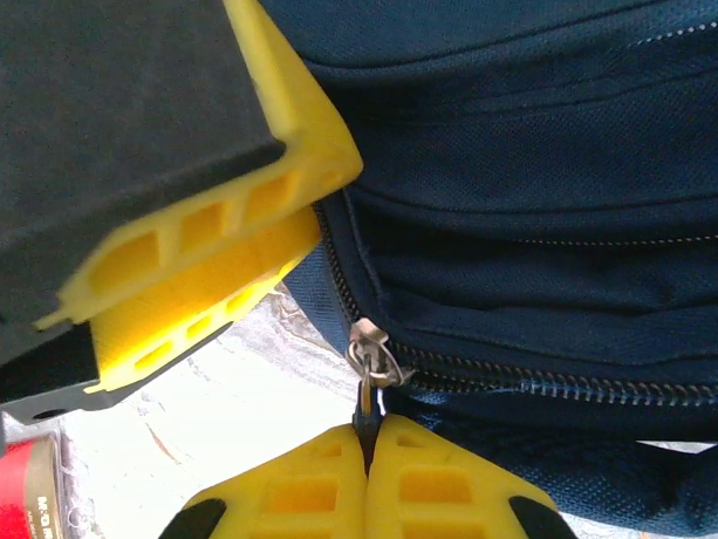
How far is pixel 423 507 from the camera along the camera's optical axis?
0.06 m

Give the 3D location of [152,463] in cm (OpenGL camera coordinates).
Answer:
(-9.2, -8.7, -20.3)

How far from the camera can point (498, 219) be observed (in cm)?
10.7

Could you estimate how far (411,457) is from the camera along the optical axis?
7.5 centimetres

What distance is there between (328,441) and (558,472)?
0.193 ft

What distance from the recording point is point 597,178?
0.10 meters

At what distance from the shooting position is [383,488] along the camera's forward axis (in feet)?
0.22

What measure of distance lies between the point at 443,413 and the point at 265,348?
0.302ft

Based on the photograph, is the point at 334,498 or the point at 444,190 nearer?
the point at 334,498

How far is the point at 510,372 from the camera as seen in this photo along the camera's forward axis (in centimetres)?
9.4

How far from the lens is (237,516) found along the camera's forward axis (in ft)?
0.20

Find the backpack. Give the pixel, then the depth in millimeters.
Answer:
(547, 169), 102 millimeters

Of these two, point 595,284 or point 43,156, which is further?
point 595,284

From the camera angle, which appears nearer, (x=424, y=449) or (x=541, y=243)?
(x=424, y=449)

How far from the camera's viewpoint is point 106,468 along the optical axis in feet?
0.69

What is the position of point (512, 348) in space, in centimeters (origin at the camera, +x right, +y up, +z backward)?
(3.3, -1.7, -9.7)

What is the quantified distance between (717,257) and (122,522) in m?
0.24

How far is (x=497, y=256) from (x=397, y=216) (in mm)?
27
